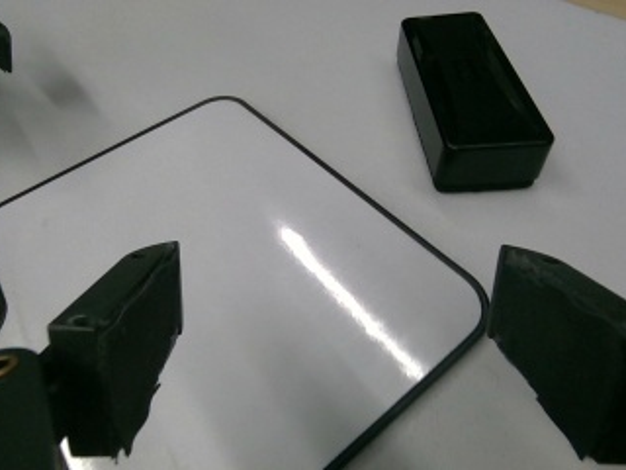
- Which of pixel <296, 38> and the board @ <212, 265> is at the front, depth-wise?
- The board @ <212, 265>.
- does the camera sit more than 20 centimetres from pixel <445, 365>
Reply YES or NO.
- NO.
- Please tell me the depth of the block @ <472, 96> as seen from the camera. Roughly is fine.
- About 21 centimetres.
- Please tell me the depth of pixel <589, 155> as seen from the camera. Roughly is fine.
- About 22 centimetres.
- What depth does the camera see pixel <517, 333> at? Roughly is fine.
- About 9 centimetres.
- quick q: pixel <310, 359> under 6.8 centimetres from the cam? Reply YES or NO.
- NO.
